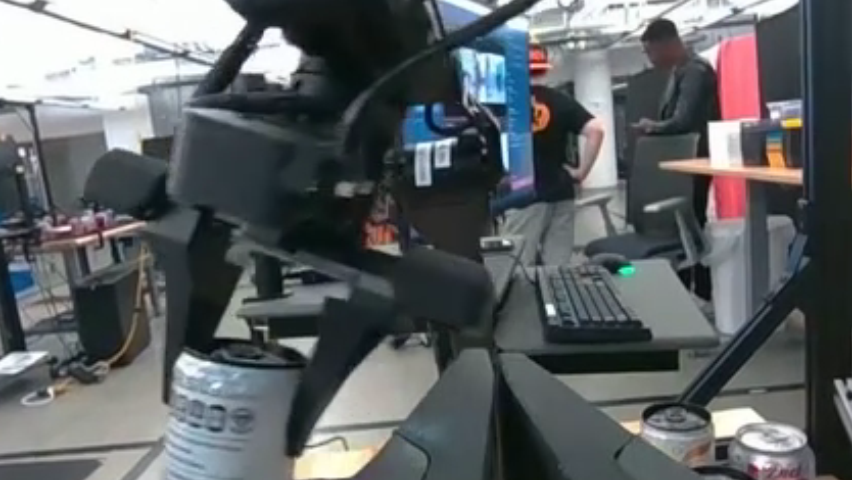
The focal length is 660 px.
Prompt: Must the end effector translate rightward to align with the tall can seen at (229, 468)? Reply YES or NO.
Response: NO

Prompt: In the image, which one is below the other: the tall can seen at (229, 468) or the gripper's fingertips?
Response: the tall can seen at (229, 468)

